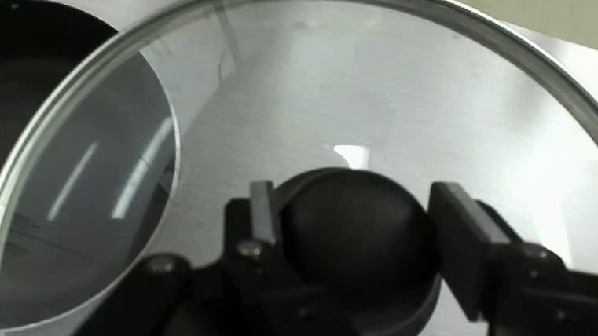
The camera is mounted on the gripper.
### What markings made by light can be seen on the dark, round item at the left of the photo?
It has two pale, slanted streaks of reflected light.

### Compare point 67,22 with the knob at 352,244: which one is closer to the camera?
the knob at 352,244

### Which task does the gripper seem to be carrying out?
Gripping a lid by its handle

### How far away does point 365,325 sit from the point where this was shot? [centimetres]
14.9 centimeters

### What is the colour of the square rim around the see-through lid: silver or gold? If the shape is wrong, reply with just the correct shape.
Round

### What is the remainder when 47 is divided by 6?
5

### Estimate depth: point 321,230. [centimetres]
15.5 centimeters

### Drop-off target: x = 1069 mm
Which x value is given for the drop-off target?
1069 mm

